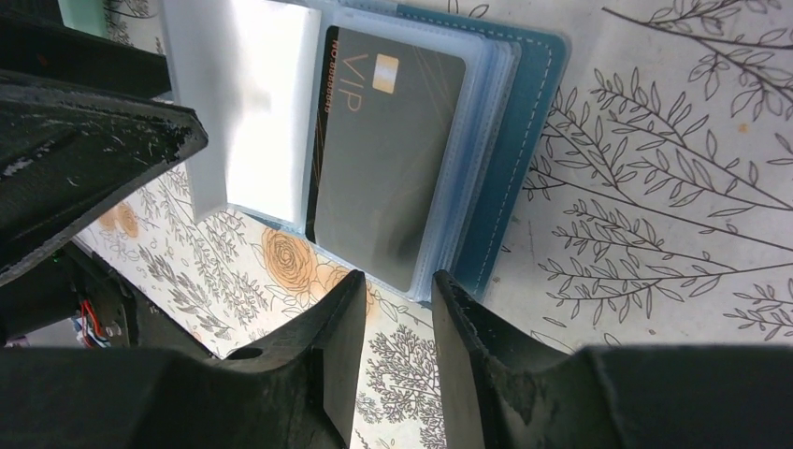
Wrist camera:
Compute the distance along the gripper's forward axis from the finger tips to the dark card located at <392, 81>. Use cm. Roughly 3.9 cm ahead of the tips.
